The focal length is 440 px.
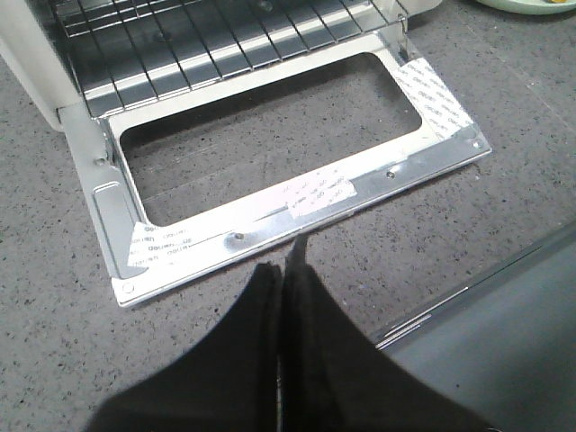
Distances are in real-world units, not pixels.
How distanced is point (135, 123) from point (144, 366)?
6.73 inches

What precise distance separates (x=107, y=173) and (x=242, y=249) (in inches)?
4.32

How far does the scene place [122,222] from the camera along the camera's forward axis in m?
0.29

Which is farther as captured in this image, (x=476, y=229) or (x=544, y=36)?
(x=544, y=36)

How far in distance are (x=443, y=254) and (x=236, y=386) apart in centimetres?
29.3

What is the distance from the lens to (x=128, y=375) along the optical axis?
11.12 inches

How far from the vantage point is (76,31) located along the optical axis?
36.1 centimetres

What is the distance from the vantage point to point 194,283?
12.32 inches

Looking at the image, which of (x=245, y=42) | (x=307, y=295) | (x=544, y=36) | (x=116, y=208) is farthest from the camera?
(x=544, y=36)

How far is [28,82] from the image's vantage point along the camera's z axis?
11.45 inches

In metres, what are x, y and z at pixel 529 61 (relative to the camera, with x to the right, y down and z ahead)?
(0.232, -0.129, 0.428)

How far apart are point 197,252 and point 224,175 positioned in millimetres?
88

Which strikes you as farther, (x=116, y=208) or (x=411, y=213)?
(x=411, y=213)

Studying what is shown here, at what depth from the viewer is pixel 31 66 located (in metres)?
0.28

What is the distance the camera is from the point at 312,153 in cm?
36.9

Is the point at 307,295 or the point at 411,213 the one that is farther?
the point at 411,213

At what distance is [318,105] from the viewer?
394 mm

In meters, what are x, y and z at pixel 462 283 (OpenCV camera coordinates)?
(0.125, 0.063, 0.319)

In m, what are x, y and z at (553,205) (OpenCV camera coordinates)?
(0.209, 0.008, 0.351)

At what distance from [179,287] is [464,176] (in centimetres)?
24.0

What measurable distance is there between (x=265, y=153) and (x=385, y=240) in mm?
121

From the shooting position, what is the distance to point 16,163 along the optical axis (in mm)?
355

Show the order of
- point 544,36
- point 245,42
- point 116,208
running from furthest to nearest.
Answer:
point 544,36 → point 245,42 → point 116,208
